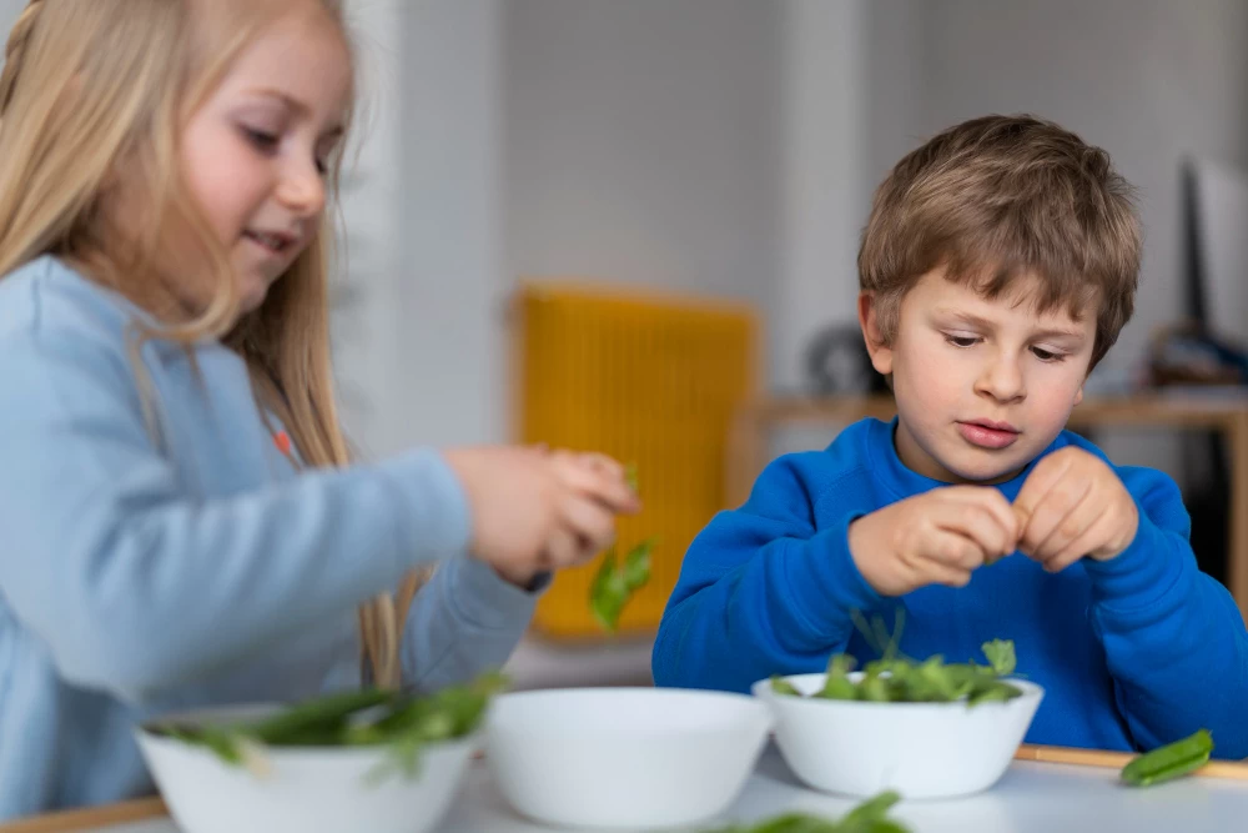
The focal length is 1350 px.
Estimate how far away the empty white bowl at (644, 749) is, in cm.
57.9
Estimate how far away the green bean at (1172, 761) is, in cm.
70.8
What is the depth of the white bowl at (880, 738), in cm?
65.0
